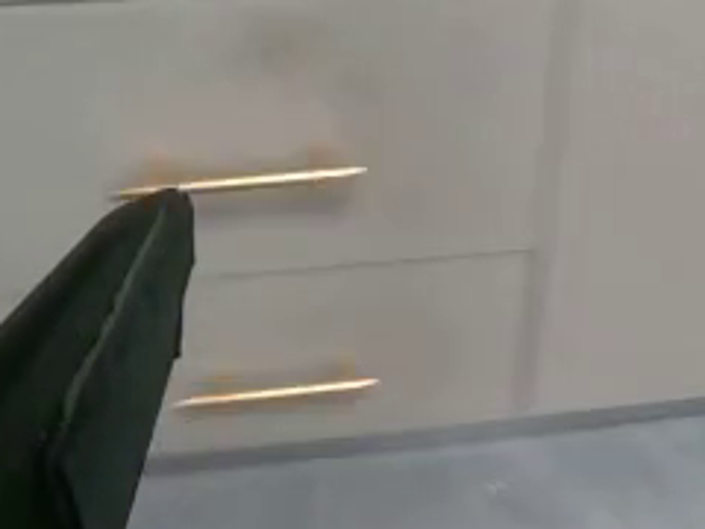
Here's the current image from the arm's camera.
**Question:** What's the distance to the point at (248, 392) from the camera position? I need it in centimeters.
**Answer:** Approximately 83.6 cm.

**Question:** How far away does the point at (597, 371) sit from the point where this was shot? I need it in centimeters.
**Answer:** Approximately 86.3 cm.

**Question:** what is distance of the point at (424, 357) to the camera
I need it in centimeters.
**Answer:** Approximately 82.1 cm.

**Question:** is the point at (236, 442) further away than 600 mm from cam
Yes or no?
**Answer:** Yes.

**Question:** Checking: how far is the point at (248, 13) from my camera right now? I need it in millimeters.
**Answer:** Approximately 548 mm.

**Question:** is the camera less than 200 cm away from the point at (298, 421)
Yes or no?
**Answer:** Yes.

